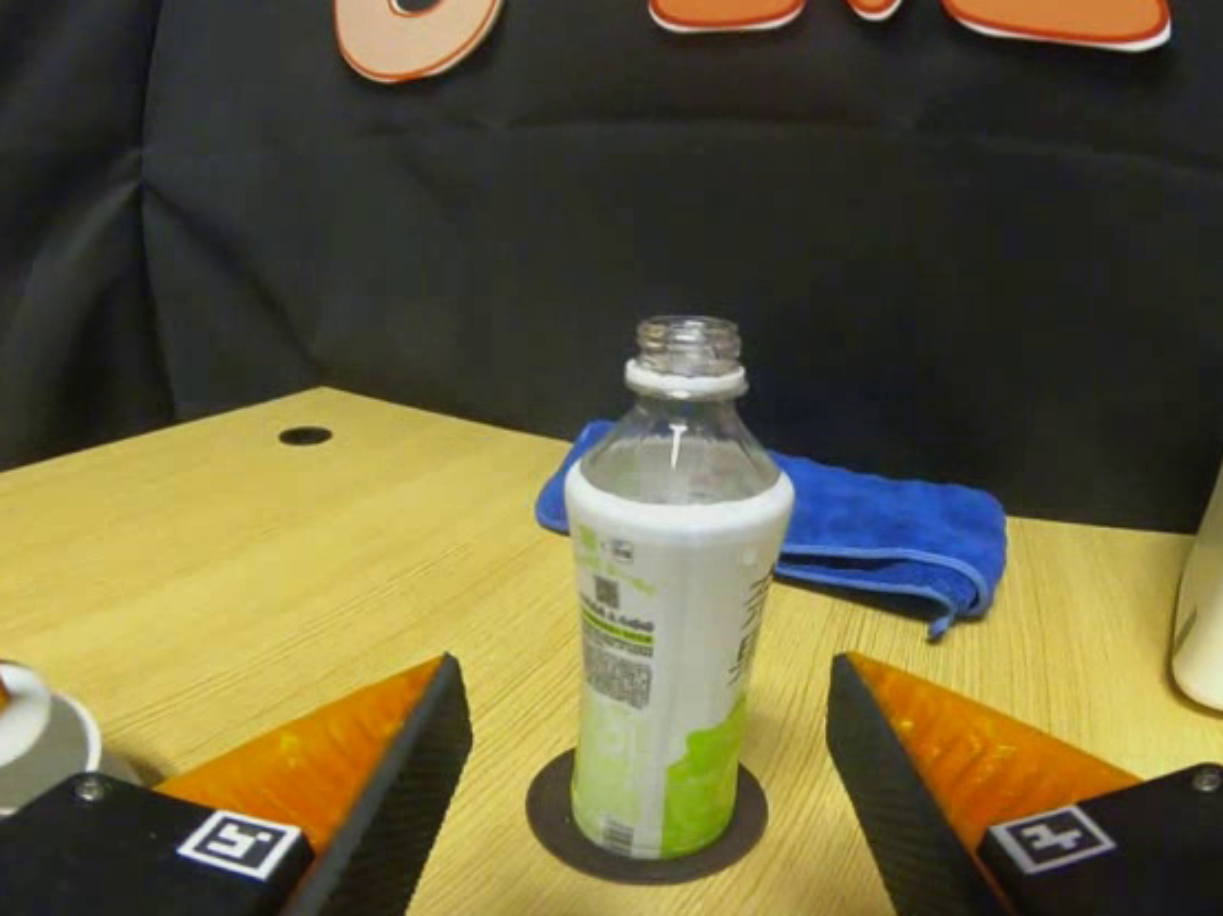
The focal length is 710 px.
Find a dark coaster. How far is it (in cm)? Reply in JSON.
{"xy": [550, 797], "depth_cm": 21.2}
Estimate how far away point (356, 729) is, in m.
0.103
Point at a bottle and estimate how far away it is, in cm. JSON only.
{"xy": [678, 488], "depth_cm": 14.6}
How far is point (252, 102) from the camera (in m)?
0.650
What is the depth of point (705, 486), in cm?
14.6
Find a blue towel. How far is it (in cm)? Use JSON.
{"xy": [904, 539], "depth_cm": 36.4}
